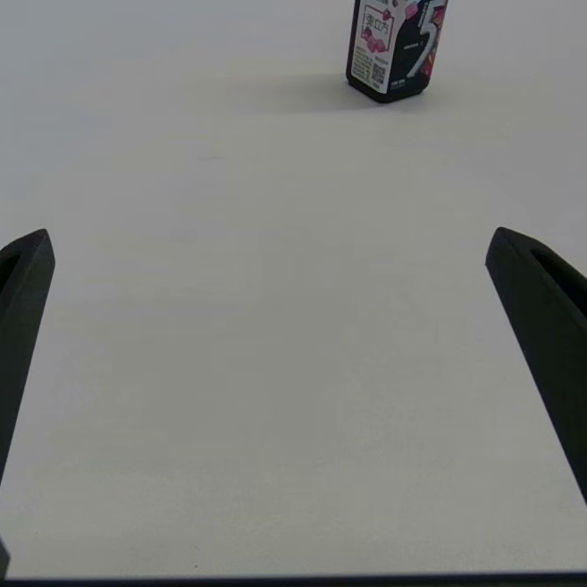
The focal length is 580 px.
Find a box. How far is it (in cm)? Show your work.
Position in the image: (401, 25)
Endpoints: (353, 18), (439, 32)
Size in pixels = √((439 - 353)² + (32 - 18)²) = 87 px
True size ≈ 5.2 cm
Depth = focal length · true size / size in pixels = 580 · 5.2 / 87 = 34.7 cm
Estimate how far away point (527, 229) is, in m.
0.270
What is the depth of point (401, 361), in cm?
21.4
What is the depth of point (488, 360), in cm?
21.4
